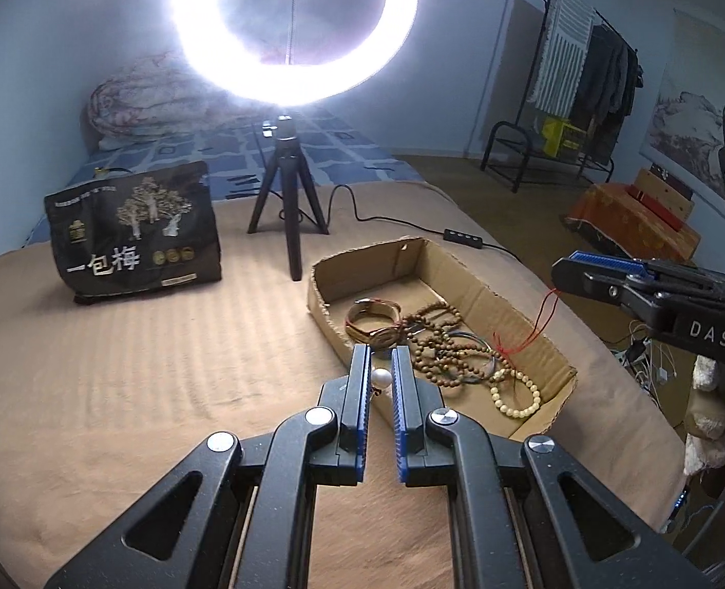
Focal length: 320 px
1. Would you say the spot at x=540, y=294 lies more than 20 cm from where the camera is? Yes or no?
yes
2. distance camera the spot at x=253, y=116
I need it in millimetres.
958 mm
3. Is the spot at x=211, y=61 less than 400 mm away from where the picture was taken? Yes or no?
yes
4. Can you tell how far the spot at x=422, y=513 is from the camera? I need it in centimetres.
21.4 cm
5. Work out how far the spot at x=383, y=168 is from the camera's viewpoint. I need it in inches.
30.3 in
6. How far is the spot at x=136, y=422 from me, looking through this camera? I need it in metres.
0.227 m
